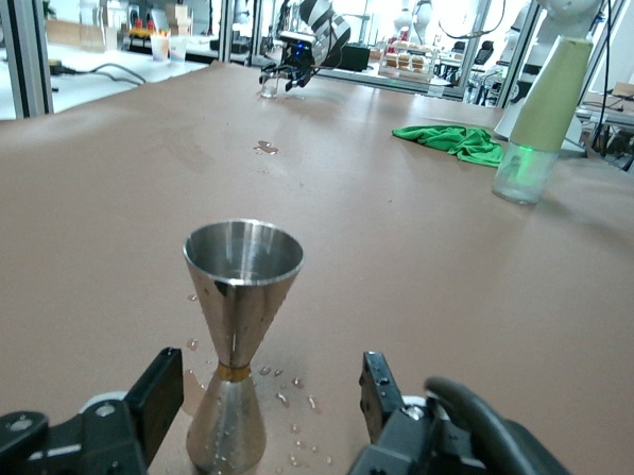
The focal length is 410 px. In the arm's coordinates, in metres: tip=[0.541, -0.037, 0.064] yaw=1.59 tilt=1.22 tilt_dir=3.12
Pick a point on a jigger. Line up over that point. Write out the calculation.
Jigger: at (243, 261)
Going straight down, the gripper lands at: (271, 380)
Offset right in the picture: about -0.016 m
Offset up in the picture: about 0.032 m
Picture right, in the arm's axes = (cos(yaw), sin(yaw)) = (cos(1.59), sin(1.59)) = (-0.019, 1.000)
Picture up, in the arm's axes = (-sin(yaw), cos(yaw)) = (-1.000, -0.019)
Move = offset right * picture right + offset up * picture up = -0.016 * (-0.019, 1.000) + 0.032 * (-1.000, -0.019) = (-0.032, -0.017) m
Target = tip + move = (0.541, -0.037) + (-0.032, -0.017) = (0.509, -0.054) m
Length of the move = sqrt((-0.032)^2 + (-0.017)^2) = 0.036 m
Lined up already (within 0.02 m)? 0.036 >= 0.02, so no
